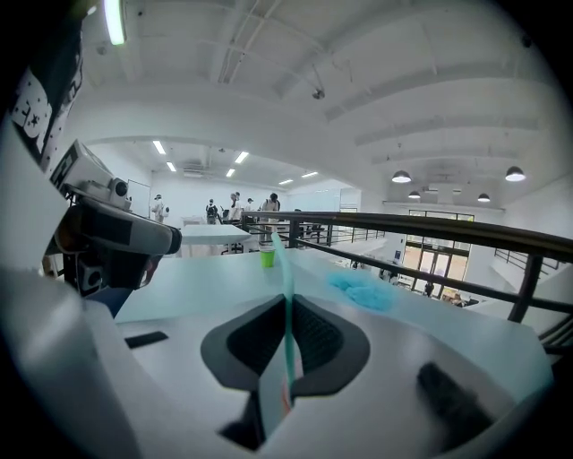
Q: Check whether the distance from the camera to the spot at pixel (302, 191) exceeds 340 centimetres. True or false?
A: True
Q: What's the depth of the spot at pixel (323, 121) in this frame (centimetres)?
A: 314.2 centimetres
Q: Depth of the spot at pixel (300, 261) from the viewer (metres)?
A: 0.700 metres
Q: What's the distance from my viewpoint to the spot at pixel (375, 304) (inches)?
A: 12.0 inches
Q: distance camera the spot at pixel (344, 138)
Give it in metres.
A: 3.747 metres
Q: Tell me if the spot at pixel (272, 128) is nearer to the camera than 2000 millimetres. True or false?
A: False
